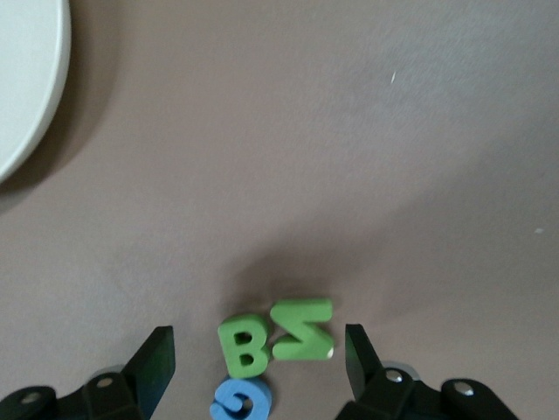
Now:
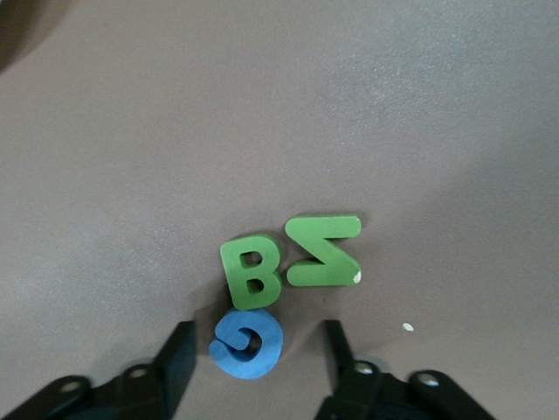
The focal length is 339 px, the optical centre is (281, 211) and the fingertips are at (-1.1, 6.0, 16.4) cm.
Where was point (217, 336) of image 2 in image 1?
[217, 399]
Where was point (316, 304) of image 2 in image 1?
[298, 373]
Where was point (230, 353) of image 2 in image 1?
[226, 414]
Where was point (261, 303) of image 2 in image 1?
[252, 373]
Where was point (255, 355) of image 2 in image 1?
[247, 416]
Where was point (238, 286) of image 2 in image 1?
[232, 359]
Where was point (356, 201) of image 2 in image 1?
[330, 287]
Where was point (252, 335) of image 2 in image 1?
[245, 400]
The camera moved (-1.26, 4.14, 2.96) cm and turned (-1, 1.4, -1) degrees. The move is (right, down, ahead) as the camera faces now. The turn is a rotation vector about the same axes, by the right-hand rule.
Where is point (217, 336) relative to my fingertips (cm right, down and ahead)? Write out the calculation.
Match in image 1: (217, 399)
Lens distortion: small
With the camera's turn undone = (217, 399) rotated by (1, -1.4, 1) degrees = (206, 391)
Disparity in y = 391 - 336 = 55 px
Pixels from centre = 391 - 211 = 180 px
Depth = (focal length * move down - pixels from centre * move ahead) / disparity = (339 * 4.14 - 180 * 2.96) / 55 = (1403.46 - 532.8) / 55 = 870.66 / 55 = 15.8 cm
Right of the camera = (x - centre x) * depth / focal length = (217 - 281) * 15.8 / 339 = -3.0 cm
Down from the camera = (y - centre y) * depth / focal length = (336 - 211) * 15.8 / 339 = 5.8 cm
From the fingertips = (right, down, depth) - fingertips = (-3.0, 5.8, 15.8) - (-1.1, 6.0, 16.4) = (-1.9, -0.2, -0.6) cm
Between the fingers? yes
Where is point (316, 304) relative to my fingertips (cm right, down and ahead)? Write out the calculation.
Match in image 1: (298, 373)
Lens distortion: small
With the camera's turn undone = (298, 373) rotated by (1, -1.4, 1) degrees = (287, 366)
Disparity in y = 366 - 304 = 62 px
Pixels from centre = 366 - 211 = 155 px
Depth = (focal length * move down - pixels from centre * move ahead) / disparity = (339 * 4.14 - 155 * 2.96) / 62 = (1403.46 - 458.8) / 62 = 944.66 / 62 = 15.2 cm
Right of the camera = (x - centre x) * depth / focal length = (316 - 281) * 15.2 / 339 = 1.6 cm
Down from the camera = (y - centre y) * depth / focal length = (304 - 211) * 15.2 / 339 = 4.2 cm
From the fingertips = (right, down, depth) - fingertips = (1.6, 4.2, 15.2) - (-1.1, 6.0, 16.4) = (2.7, -1.8, -1.2) cm
Between the fingers? no
